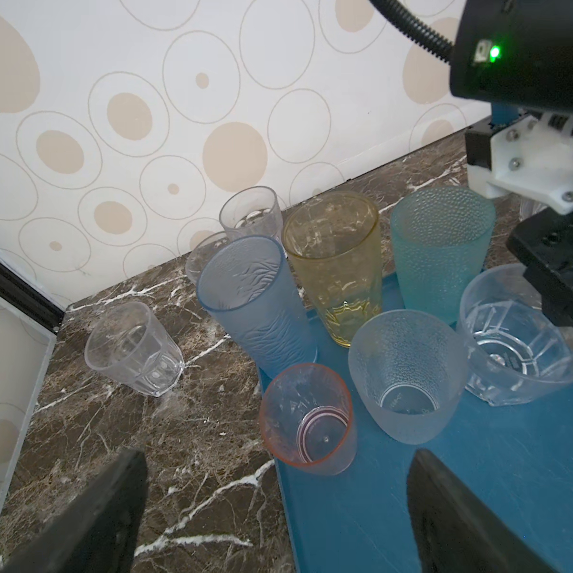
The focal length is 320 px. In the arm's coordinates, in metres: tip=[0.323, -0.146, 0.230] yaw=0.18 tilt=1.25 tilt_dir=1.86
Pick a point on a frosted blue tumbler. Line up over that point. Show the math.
Frosted blue tumbler: at (246, 285)
Spot straight below the gripper: (360, 560)
Gap right in the picture ≈ -0.061 m
Gap up in the picture ≈ 0.190 m
Picture right, in the arm's axes = (cos(yaw), sin(yaw)) = (cos(0.18), sin(0.18)) = (0.984, 0.179)
Picture up, in the arm's axes = (-sin(yaw), cos(yaw)) = (-0.179, 0.984)
Move = gap right × picture right + gap up × picture up = -0.061 × (0.984, 0.179) + 0.190 × (-0.179, 0.984) = (-0.094, 0.176) m
New position = tip + move = (0.323, -0.146) + (-0.094, 0.176) = (0.229, 0.030) m
Length of the move = √((-0.094)² + 0.176²) = 0.200 m
Already lined up (within 0.02 m)? 0.200 ≥ 0.02, so no
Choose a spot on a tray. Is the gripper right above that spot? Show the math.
Tray: at (558, 460)
Spot straight below the gripper: (360, 560)
Gap right in the picture ≈ 0.156 m
Gap up in the picture ≈ 0.048 m
Picture right, in the arm's axes = (cos(yaw), sin(yaw)) = (cos(0.18), sin(0.18)) = (0.984, 0.179)
Picture up, in the arm's axes = (-sin(yaw), cos(yaw)) = (-0.179, 0.984)
Move = gap right × picture right + gap up × picture up = 0.156 × (0.984, 0.179) + 0.048 × (-0.179, 0.984) = (0.145, 0.075) m
New position = tip + move = (0.323, -0.146) + (0.145, 0.075) = (0.468, -0.071) m
Length of the move = √(0.145² + 0.075²) = 0.163 m
Lined up (within 0.02 m)? 0.163 ≥ 0.02, so no
